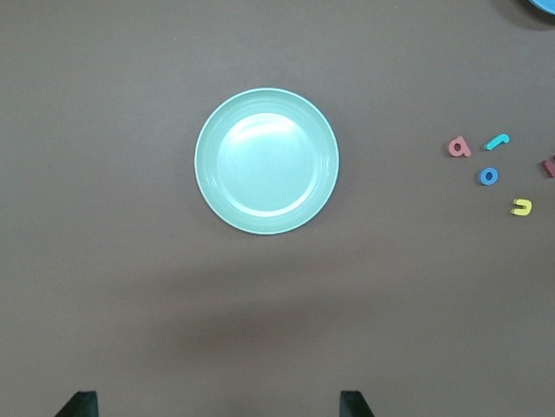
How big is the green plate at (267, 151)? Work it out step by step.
Real span ≈ 19.7 cm
Edges: (215, 212), (317, 110)
Apparent span = √((317 - 215)² + (212 - 110)²) = 144 px
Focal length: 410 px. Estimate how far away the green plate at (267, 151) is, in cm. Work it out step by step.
Distance = focal length × real span / apparent span = 410 × 19.7 / 144 = 56.1 cm
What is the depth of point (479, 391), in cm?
65.9
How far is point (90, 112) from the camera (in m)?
0.569
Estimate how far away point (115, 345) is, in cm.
63.6
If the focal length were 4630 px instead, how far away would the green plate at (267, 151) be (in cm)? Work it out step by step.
Distance = focal length × real span / apparent span = 4630 × 19.7 / 144 = 633.4 cm
